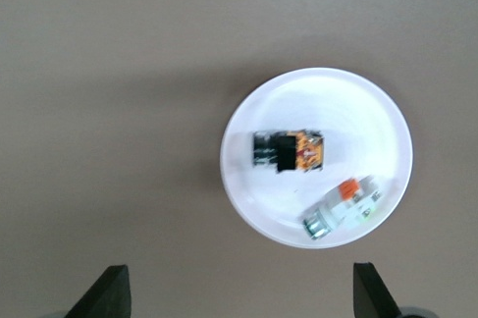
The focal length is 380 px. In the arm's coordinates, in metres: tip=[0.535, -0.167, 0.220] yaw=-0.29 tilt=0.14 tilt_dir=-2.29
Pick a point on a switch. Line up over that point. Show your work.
Switch: at (287, 151)
Going straight down, the gripper lands at: (265, 142)
Gap right in the picture ≈ 0.021 m
Gap up in the picture ≈ -0.006 m
Picture right, in the arm's axes = (cos(yaw), sin(yaw)) = (cos(-0.29), sin(-0.29)) = (0.958, -0.286)
Picture up, in the arm's axes = (-sin(yaw), cos(yaw)) = (0.286, 0.958)
Move = gap right × picture right + gap up × picture up = 0.021 × (0.958, -0.286) + (-0.006) × (0.286, 0.958) = (0.018, -0.012) m
Target = tip + move = (0.535, -0.167) + (0.018, -0.012) = (0.553, -0.179) m
Length of the move = √(0.018² + (-0.012)²) = 0.022 m
Lined up to begin with (within 0.02 m)? 0.022 ≥ 0.02, so no
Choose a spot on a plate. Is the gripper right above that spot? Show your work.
Plate: at (381, 116)
Going straight down, the gripper lands at: (265, 142)
Gap right in the picture ≈ 0.112 m
Gap up in the picture ≈ 0.022 m
Picture right, in the arm's axes = (cos(yaw), sin(yaw)) = (cos(-0.29), sin(-0.29)) = (0.958, -0.286)
Picture up, in the arm's axes = (-sin(yaw), cos(yaw)) = (0.286, 0.958)
Move = gap right × picture right + gap up × picture up = 0.112 × (0.958, -0.286) + 0.022 × (0.286, 0.958) = (0.114, -0.011) m
Target = tip + move = (0.535, -0.167) + (0.114, -0.011) = (0.649, -0.178) m
Length of the move = √(0.114² + (-0.011)²) = 0.115 m
Lined up (within 0.02 m)? 0.115 ≥ 0.02, so no
